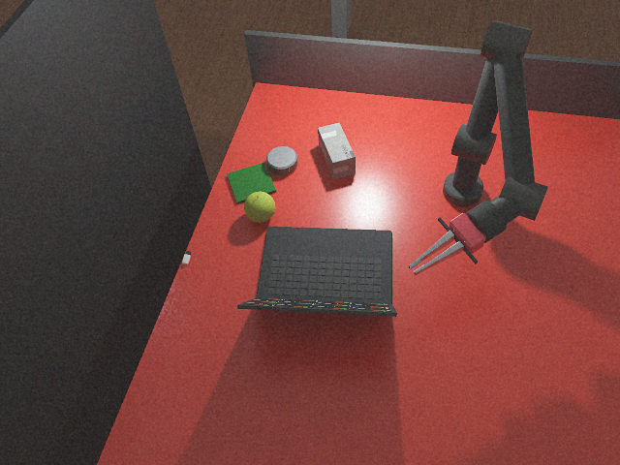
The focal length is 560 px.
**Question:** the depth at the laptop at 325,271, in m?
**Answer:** around 1.3 metres

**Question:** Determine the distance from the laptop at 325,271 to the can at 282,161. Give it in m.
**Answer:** around 0.4 metres

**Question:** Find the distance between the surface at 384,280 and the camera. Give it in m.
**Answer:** around 1.3 metres

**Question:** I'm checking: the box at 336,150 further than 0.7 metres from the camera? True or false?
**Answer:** true

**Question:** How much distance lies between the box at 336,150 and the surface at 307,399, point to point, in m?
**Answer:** around 0.7 metres

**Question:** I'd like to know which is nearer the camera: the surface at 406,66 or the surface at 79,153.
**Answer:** the surface at 79,153

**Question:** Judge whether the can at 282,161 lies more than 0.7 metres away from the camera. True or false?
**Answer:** true

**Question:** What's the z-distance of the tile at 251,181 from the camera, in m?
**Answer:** around 1.5 metres

